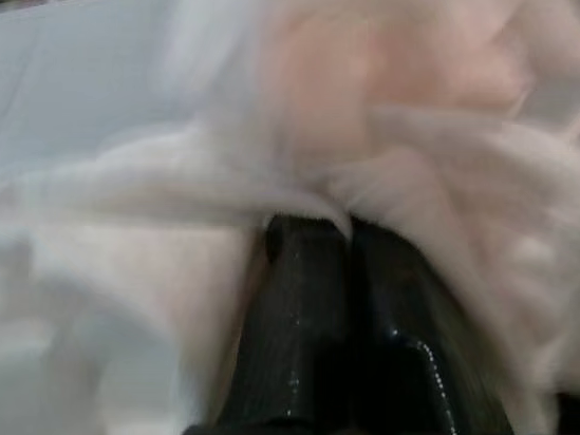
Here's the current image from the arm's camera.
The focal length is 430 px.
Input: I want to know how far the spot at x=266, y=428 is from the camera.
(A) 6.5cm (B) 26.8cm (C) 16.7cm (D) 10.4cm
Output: (A) 6.5cm
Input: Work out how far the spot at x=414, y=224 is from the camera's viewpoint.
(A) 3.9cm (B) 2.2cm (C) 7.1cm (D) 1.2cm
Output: (C) 7.1cm
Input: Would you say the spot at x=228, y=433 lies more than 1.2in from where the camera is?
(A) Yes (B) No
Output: (A) Yes
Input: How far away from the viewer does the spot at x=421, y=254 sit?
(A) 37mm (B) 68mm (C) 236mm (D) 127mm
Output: (B) 68mm
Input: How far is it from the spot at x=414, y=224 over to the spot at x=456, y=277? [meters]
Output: 0.011m.
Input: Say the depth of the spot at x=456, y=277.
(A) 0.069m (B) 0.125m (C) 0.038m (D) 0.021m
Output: (A) 0.069m
